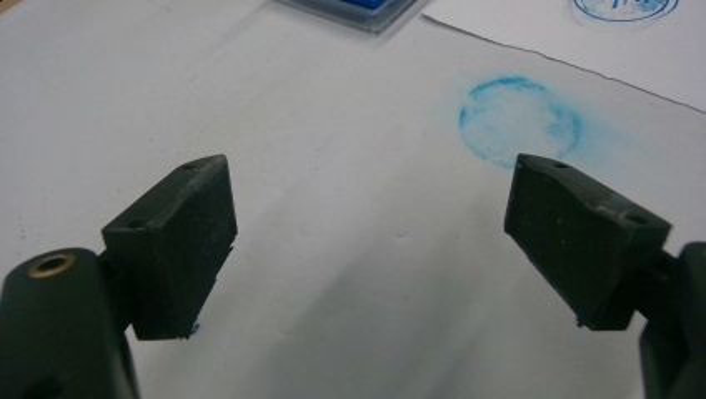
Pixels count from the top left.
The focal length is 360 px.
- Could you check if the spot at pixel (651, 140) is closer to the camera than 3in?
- Nope
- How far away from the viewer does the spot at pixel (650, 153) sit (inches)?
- About 5.0in
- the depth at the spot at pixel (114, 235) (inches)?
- About 2.6in
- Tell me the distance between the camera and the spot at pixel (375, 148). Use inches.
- About 5.9in
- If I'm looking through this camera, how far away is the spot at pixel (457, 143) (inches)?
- About 5.7in
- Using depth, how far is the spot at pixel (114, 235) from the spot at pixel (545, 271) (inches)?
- About 3.7in
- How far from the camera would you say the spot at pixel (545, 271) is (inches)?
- About 3.4in
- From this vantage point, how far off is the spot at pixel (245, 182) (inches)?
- About 6.0in
